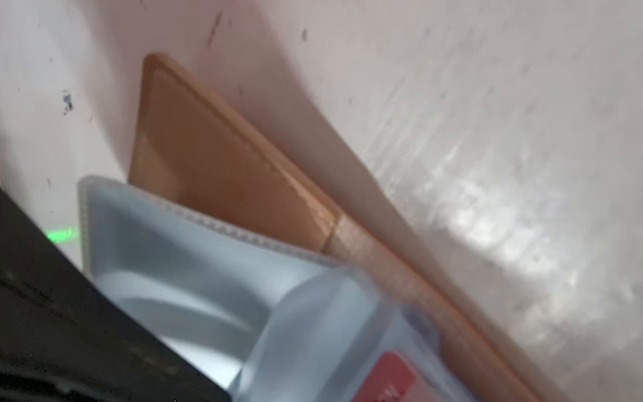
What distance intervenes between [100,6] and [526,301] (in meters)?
0.153

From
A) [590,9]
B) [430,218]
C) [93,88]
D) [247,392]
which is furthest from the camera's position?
[93,88]

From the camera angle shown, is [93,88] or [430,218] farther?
[93,88]

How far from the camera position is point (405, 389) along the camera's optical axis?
83 millimetres

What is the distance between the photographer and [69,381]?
0.084 metres

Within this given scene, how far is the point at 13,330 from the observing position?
0.270 ft

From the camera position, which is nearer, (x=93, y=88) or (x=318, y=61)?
(x=318, y=61)

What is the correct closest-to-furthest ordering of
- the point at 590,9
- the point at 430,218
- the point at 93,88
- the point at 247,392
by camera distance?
1. the point at 590,9
2. the point at 430,218
3. the point at 247,392
4. the point at 93,88

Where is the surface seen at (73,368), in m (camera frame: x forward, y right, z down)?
(0.084, -0.044, 0.028)

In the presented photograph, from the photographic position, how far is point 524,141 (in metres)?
0.068

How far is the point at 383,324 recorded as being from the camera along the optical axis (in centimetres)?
8.8

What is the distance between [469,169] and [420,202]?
0.036 feet

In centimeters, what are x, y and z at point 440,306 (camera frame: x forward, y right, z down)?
(8.3, 2.0, 1.7)

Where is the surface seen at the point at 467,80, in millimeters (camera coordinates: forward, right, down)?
(72, 21, -16)

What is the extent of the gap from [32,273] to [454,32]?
0.274ft

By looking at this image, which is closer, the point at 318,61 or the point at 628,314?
the point at 628,314

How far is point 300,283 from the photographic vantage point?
0.094m

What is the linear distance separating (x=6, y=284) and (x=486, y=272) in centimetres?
8.3

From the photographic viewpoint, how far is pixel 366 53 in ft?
0.277

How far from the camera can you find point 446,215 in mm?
81

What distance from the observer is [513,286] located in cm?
7.5

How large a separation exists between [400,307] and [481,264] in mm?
17

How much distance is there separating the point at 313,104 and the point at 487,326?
5.0cm
